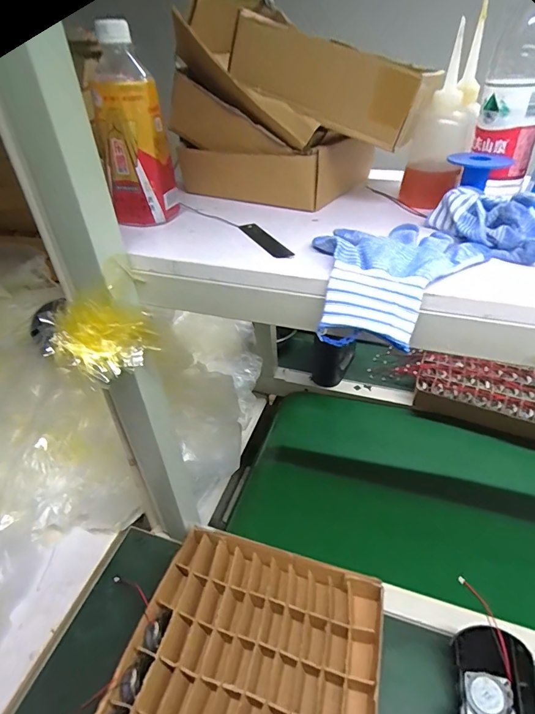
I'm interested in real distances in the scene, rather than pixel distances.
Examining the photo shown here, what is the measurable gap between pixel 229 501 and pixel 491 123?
0.774 m

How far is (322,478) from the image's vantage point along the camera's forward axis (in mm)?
839

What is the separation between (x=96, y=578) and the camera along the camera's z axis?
0.658 meters

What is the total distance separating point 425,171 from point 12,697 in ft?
2.820

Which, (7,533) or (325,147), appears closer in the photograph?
(325,147)

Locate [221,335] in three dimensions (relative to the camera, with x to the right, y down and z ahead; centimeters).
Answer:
(-11.5, -5.2, 101.1)

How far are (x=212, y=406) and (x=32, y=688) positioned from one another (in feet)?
1.567

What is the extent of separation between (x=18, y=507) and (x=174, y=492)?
0.245 meters

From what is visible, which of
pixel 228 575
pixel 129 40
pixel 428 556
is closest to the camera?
pixel 129 40

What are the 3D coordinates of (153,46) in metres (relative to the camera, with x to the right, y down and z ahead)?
(-0.131, -0.357, 0.469)

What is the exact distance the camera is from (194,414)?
2.479 ft

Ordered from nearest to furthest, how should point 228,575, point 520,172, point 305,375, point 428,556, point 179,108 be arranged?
point 520,172, point 179,108, point 228,575, point 428,556, point 305,375

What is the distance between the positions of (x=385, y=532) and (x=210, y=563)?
1.216 ft

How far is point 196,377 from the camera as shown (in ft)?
2.592

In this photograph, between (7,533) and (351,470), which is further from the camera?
(351,470)

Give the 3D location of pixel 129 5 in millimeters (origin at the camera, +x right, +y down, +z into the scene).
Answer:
(-130, -330, 384)

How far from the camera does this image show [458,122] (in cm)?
45.3

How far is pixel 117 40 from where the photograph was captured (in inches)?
14.24

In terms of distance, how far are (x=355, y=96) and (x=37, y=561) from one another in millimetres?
787

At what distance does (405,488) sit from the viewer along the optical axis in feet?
2.624

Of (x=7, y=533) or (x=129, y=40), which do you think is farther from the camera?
(x=7, y=533)

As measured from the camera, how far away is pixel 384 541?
32.08 inches

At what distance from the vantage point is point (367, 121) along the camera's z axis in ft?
1.363
